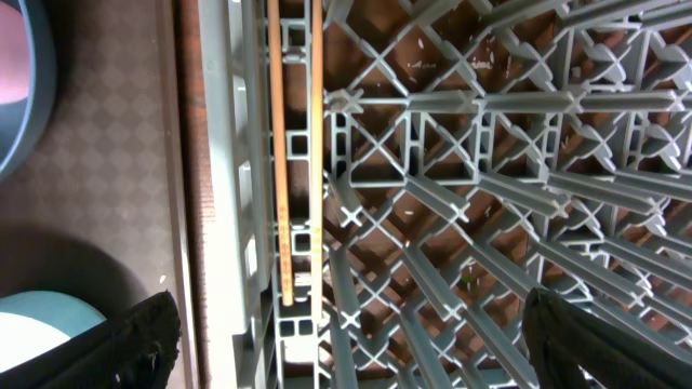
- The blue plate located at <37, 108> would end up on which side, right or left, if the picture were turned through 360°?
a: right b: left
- b
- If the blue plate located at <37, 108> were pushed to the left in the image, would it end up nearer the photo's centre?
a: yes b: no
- b
